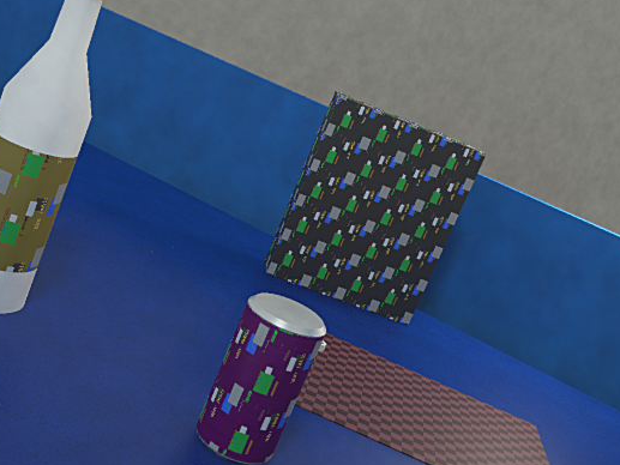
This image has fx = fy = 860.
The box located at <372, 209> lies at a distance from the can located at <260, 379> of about 54.7 centimetres.
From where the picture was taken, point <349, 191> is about 115.7 centimetres away.
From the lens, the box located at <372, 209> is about 116.6 centimetres away.
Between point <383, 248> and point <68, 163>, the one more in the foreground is point <68, 163>.
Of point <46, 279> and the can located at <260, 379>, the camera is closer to the can located at <260, 379>.
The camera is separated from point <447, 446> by 86.9 centimetres.
